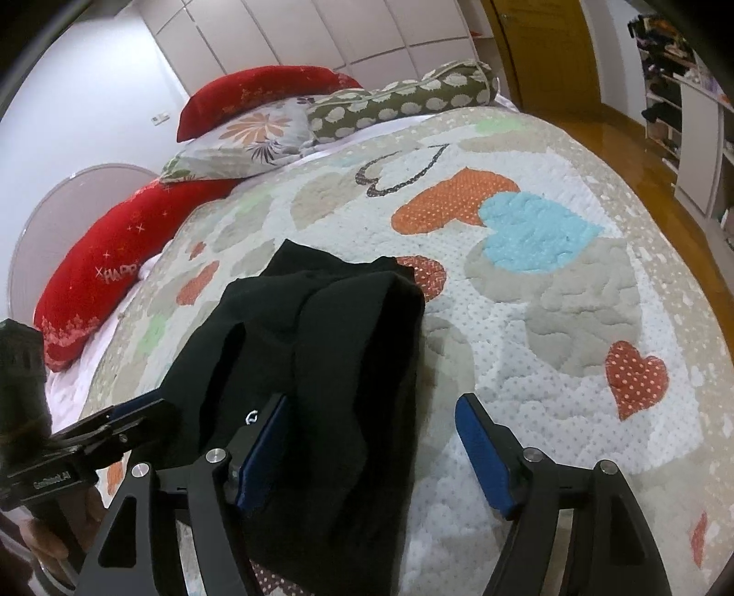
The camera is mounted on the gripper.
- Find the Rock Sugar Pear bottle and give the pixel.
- No Rock Sugar Pear bottle in view.
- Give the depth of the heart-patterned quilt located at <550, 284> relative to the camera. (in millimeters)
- Around 145 millimetres.
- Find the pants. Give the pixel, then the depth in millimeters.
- <320, 348>, 129 millimetres
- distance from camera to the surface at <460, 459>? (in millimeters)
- Around 115 millimetres.
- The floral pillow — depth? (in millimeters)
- Around 525 millimetres.
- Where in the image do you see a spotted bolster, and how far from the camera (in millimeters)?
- <404, 106>, 434 millimetres
